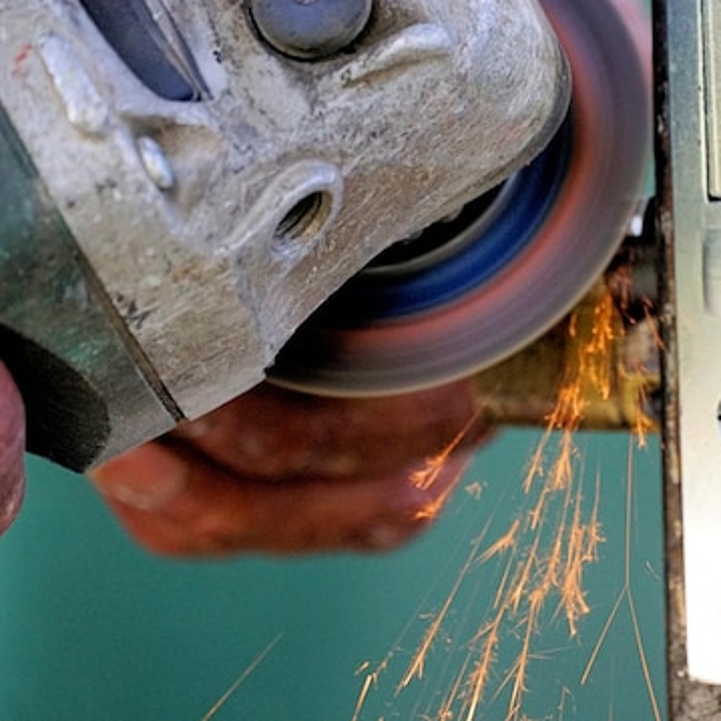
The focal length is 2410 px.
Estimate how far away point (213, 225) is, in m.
0.356
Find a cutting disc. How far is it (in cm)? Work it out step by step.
Pixel: (499, 229)
Edge pixels: (374, 394), (631, 33)
Apparent size = sqrt((631 - 374)^2 + (394 - 33)^2) = 443 px
Actual size ≈ 8.3 cm
Distance = focal length * actual size / apparent size = 2410 * 8.3 / 443 = 45.2 cm
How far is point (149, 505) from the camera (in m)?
0.550
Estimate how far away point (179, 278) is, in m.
0.354
